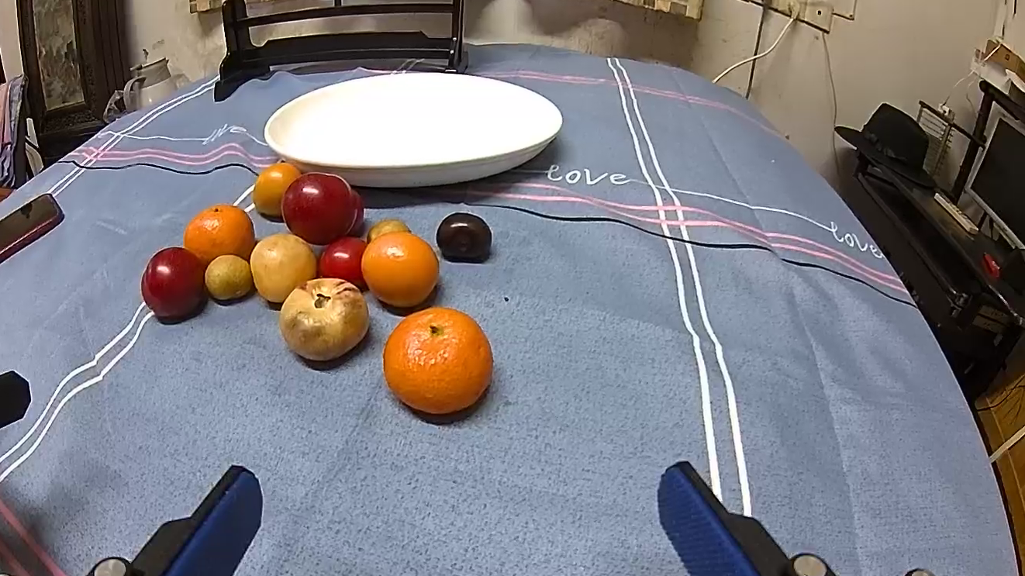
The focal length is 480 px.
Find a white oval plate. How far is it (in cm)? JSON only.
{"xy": [414, 129], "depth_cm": 41.4}
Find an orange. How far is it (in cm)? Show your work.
Position in the image: (436, 360)
Edges: (383, 360), (492, 360)
Size in the image = 492 - 383 = 109 px
True size ≈ 4.3 cm
Distance = focal length * true size / size in the image = 480 * 4.3 / 109 = 18.9 cm
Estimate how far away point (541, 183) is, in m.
0.337
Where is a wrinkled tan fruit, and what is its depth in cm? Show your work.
Position in the image: (323, 318)
Edges: (279, 319), (368, 319)
Size in the image = 368 - 279 = 89 px
True size ≈ 4.1 cm
Distance = focal length * true size / size in the image = 480 * 4.1 / 89 = 22.1 cm
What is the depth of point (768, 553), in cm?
6.5
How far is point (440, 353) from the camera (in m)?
0.181
